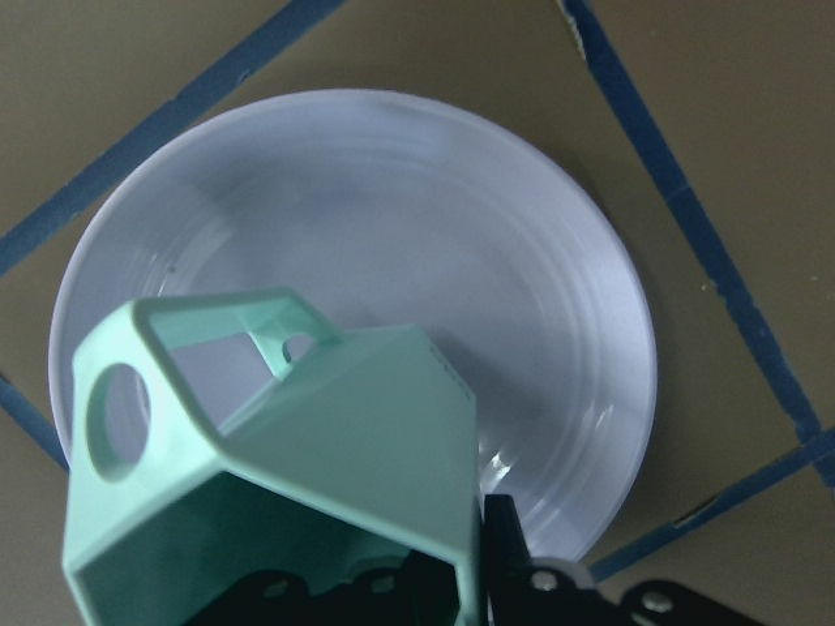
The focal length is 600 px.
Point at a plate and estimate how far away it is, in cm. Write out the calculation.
Position in the image: (395, 208)
Endpoints: (81, 240), (653, 363)
Apparent size = sqrt((653 - 81)**2 + (363 - 240)**2) = 585 px
Real size ~ 18.5 cm
Distance from the camera = focal length * real size / apparent size = 600 * 18.5 / 585 = 19.0 cm
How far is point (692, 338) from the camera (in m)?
0.23
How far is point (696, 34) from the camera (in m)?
0.19
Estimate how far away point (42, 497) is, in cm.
24.1
